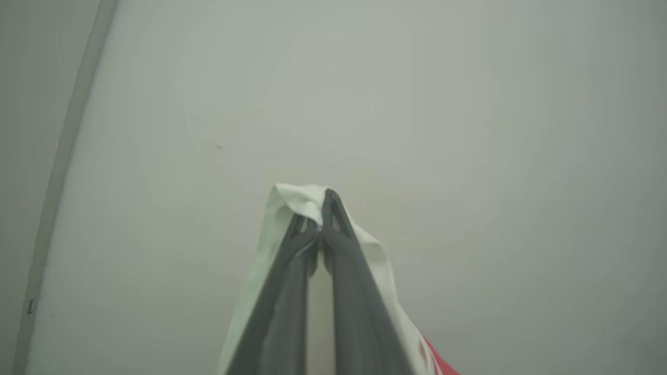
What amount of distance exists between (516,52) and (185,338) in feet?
2.600

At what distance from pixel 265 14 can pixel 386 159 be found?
326 millimetres

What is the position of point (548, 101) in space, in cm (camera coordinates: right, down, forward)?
(40.3, -14.3, 46.5)

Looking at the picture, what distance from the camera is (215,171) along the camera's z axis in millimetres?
429

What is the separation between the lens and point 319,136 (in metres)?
0.444

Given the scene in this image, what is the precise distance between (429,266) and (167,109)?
53.4 centimetres

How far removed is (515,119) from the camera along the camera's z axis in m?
0.465

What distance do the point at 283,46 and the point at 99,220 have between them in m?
0.428

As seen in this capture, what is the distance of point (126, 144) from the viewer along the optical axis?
413mm

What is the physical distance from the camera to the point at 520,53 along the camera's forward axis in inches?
18.14

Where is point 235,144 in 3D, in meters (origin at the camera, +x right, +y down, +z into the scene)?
(-0.166, -0.057, 0.431)

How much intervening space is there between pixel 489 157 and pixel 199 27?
558mm

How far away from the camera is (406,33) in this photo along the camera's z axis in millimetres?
451

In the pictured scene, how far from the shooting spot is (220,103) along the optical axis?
0.428 m

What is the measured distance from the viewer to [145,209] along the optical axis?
42.0 centimetres

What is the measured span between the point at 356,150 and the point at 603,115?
0.484 m

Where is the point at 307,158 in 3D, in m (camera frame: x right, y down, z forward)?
(-0.045, -0.035, 0.443)

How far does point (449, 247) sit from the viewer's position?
0.468 m
